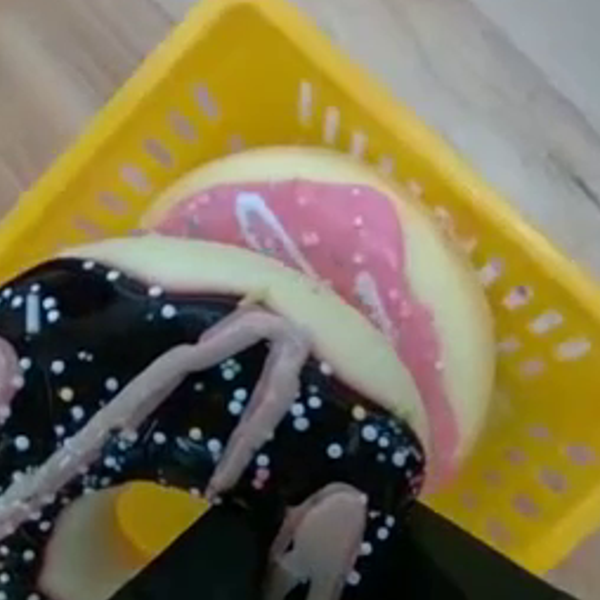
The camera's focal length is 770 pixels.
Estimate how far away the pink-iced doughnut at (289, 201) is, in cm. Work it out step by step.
Physical size ≈ 6.7 cm
Edges: (218, 160), (487, 405)
Apparent size = √((487 − 218)² + (405 − 160)²) = 364 px
Depth = focal length × physical size / apparent size = 770 × 6.7 / 364 = 14.2 cm
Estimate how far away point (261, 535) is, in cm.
9.4
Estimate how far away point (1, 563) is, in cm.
10.2
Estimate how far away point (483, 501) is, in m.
0.157
